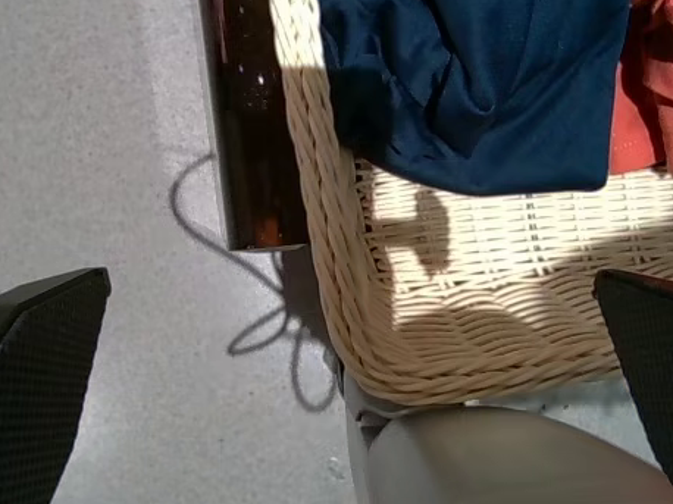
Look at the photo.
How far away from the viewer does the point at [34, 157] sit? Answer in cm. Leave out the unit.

59.2

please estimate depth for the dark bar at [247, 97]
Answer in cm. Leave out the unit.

27.1

